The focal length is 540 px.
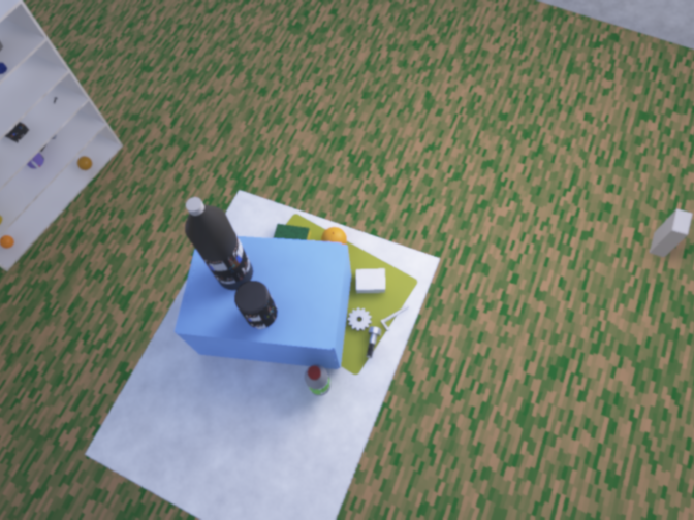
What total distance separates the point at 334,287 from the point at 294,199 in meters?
1.444

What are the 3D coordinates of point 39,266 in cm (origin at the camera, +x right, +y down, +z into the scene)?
(-150.0, 3.3, 253.4)

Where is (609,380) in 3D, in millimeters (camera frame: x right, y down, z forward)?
(1008, 464, 2165)

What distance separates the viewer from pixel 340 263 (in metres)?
1.252

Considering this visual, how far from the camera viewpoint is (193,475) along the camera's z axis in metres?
1.233

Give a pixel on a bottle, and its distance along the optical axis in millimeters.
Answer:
[217, 244], 1041 millimeters

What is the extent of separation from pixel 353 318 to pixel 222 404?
387 millimetres

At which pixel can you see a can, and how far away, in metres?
(256, 304), 1.101 metres

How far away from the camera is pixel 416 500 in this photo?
201.2cm

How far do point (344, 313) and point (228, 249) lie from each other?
36.9cm

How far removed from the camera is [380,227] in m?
2.514

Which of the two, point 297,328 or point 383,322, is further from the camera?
point 383,322

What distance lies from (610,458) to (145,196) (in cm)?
232.6

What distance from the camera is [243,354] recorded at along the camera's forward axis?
1300 millimetres

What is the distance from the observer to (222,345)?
1244 millimetres

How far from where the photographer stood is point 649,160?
258.1 centimetres

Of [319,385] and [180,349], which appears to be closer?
[319,385]

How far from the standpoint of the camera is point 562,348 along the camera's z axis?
222.8 cm

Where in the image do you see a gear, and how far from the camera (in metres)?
(359, 324), 1.357 metres

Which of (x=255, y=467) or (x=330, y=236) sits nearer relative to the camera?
(x=255, y=467)
